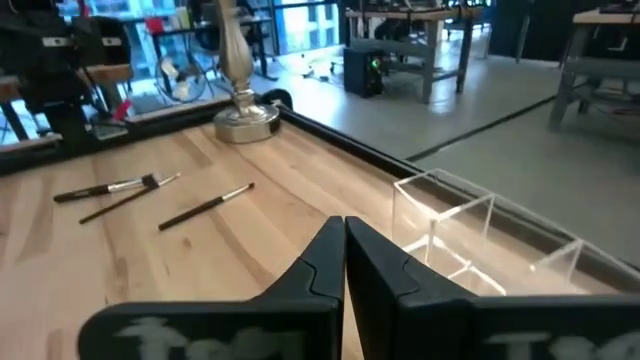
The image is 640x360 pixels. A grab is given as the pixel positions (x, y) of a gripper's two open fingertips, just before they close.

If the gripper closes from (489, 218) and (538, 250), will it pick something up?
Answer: No

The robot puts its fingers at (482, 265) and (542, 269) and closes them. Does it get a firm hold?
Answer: No

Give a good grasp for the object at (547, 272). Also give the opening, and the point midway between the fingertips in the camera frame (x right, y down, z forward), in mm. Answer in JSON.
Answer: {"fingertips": [[542, 253], [582, 282]], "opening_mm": 36, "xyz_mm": [208, 77, 274]}

